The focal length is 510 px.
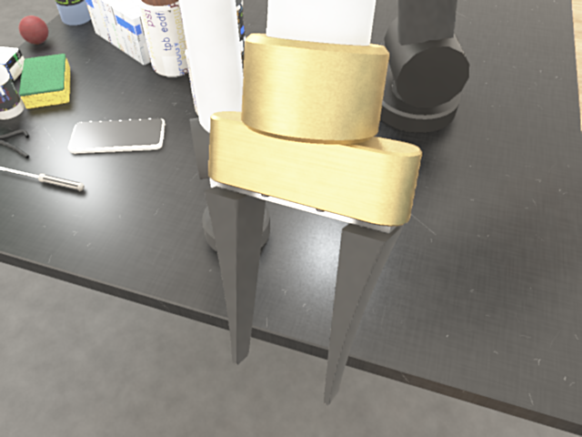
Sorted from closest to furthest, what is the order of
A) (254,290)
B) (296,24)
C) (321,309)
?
(296,24) → (254,290) → (321,309)

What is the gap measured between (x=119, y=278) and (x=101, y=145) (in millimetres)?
253

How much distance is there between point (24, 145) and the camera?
0.802 m

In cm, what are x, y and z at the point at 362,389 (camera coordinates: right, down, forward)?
(18.1, 43.2, 129.1)

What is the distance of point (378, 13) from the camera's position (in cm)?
107.5

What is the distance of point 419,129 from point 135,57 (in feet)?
1.766

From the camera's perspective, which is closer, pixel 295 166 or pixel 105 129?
pixel 295 166

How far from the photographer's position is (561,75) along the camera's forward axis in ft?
3.049

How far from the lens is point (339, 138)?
0.239 meters

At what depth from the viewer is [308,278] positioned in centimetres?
64.1

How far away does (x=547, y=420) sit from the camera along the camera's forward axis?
1.775 ft

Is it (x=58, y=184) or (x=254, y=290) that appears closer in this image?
(x=254, y=290)

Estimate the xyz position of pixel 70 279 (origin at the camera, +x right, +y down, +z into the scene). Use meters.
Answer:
(-0.285, 0.078, 0.659)

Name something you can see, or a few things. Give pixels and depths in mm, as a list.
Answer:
- sponge (45, 81): 861 mm
- ball (33, 29): 956 mm

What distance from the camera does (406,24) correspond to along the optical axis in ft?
2.385

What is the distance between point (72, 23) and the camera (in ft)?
3.403

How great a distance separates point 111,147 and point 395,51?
18.07 inches

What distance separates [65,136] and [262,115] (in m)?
0.678
